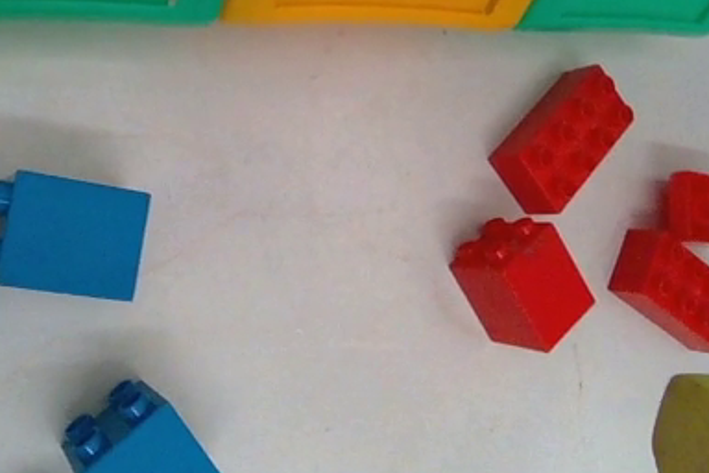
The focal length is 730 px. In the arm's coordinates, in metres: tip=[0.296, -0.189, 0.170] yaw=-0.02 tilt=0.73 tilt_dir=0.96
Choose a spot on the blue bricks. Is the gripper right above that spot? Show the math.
Blue bricks: at (65, 235)
Where the gripper would land: (74, 317)
Error right in the picture ≈ -0.010 m
Error up in the picture ≈ 0.026 m
Picture right, in the arm's axes = (cos(yaw), sin(yaw)) = (cos(-0.02), sin(-0.02)) = (1.000, -0.020)
Picture up, in the arm's axes = (-sin(yaw), cos(yaw)) = (0.020, 1.000)
Move = error right × picture right + error up × picture up = -0.010 × (1.000, -0.020) + 0.026 × (0.020, 1.000) = (-0.009, 0.026) m
Target = tip + move = (0.296, -0.189) + (-0.009, 0.026) = (0.287, -0.163) m
Length of the move = √((-0.009)² + 0.026²) = 0.028 m
Lined up (within 0.02 m)? 0.028 ≥ 0.02, so no
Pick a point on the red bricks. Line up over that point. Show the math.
Red bricks: at (523, 281)
Where the gripper would land: (74, 317)
Error right in the picture ≈ 0.155 m
Error up in the picture ≈ 0.008 m
Picture right, in the arm's axes = (cos(yaw), sin(yaw)) = (cos(-0.02), sin(-0.02)) = (1.000, -0.020)
Picture up, in the arm's axes = (-sin(yaw), cos(yaw)) = (0.020, 1.000)
Move = error right × picture right + error up × picture up = 0.155 × (1.000, -0.020) + 0.008 × (0.020, 1.000) = (0.155, 0.005) m
Target = tip + move = (0.296, -0.189) + (0.155, 0.005) = (0.451, -0.184) m
Length of the move = √(0.155² + 0.005²) = 0.155 m
Lined up before the move (within 0.02 m)? 0.155 ≥ 0.02, so no
